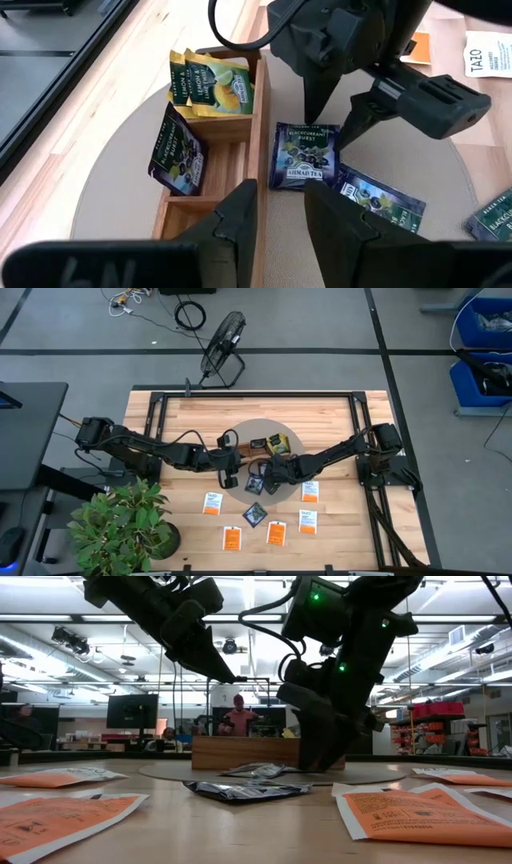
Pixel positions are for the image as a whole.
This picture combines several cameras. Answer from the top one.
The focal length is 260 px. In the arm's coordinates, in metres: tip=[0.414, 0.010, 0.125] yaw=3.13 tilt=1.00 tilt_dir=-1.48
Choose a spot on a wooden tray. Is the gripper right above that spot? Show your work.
Wooden tray: at (258, 120)
Where the gripper would land: (295, 262)
Gap right in the picture ≈ -0.022 m
Gap up in the picture ≈ 0.108 m
Picture right, in the arm's axes = (cos(yaw), sin(yaw)) = (cos(3.13), sin(3.13)) = (-1.000, 0.012)
Picture up, in the arm's axes = (-sin(yaw), cos(yaw)) = (-0.012, -1.000)
Move = gap right × picture right + gap up × picture up = -0.022 × (-1.000, 0.012) + 0.108 × (-0.012, -1.000) = (0.021, -0.108) m
Goal = tip + move = (0.414, 0.010) + (0.021, -0.108) = (0.435, -0.098) m
Length of the move = √(0.021² + (-0.108)²) = 0.110 m
Lined up (within 0.02 m)? 0.110 ≥ 0.02, so no
